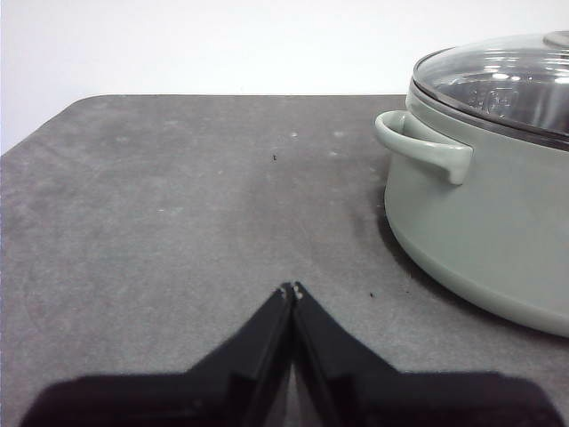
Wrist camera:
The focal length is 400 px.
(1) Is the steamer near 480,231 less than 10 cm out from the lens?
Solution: no
